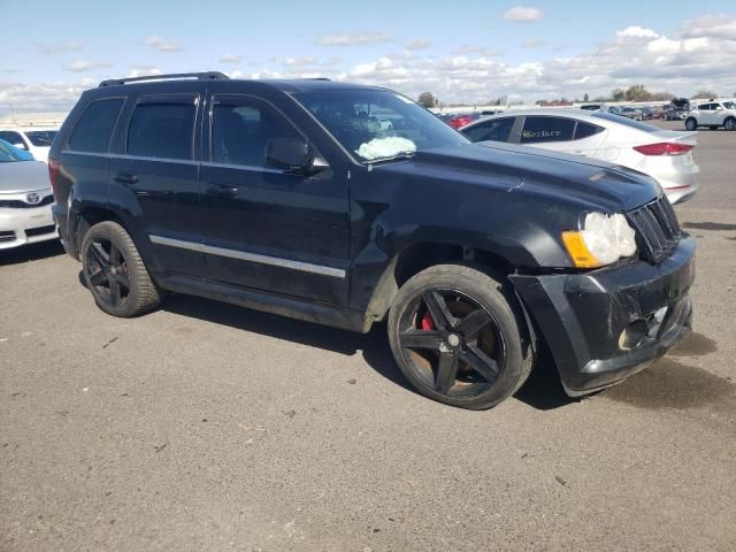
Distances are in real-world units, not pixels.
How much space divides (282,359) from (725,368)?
9.59ft

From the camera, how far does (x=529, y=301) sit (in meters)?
3.25

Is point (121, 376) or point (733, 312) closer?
point (121, 376)

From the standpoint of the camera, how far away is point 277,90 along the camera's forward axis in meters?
4.25

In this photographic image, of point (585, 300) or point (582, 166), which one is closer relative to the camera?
point (585, 300)

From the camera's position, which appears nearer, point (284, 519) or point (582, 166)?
point (284, 519)

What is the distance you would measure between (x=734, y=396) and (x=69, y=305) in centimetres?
542

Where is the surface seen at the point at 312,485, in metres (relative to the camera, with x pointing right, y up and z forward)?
(-0.26, -0.99, 2.99)

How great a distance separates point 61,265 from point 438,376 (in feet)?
18.8

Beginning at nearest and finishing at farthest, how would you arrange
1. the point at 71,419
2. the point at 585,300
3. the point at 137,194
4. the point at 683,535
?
1. the point at 683,535
2. the point at 585,300
3. the point at 71,419
4. the point at 137,194

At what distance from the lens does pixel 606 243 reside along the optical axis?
10.5ft

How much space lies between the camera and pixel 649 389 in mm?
3865

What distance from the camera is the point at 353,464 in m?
3.16

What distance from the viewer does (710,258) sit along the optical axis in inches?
267

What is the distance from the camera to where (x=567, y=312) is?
3.17 meters

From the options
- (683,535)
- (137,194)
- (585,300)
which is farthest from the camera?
(137,194)

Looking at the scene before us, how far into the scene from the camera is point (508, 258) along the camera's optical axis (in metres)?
3.28

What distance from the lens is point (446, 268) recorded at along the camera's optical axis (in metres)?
3.59

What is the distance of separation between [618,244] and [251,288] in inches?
95.4

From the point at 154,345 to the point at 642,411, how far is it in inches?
134

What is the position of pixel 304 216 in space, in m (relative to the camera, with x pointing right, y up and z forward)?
(-0.40, 0.37, 3.98)

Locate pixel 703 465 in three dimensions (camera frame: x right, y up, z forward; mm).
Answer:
(1607, -907, 3051)

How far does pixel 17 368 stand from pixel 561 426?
370 cm
